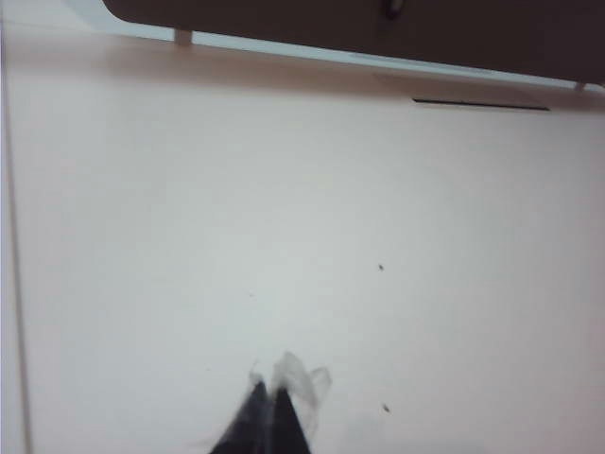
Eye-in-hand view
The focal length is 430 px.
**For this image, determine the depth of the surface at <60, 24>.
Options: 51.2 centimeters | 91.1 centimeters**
51.2 centimeters

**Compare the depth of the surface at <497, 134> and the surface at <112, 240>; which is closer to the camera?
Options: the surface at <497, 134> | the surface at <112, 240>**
the surface at <112, 240>

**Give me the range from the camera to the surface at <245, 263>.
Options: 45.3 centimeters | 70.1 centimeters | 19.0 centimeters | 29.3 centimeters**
29.3 centimeters

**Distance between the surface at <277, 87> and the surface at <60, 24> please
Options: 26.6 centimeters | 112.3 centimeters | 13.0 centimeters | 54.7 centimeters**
26.6 centimeters

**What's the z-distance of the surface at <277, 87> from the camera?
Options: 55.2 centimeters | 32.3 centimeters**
55.2 centimeters

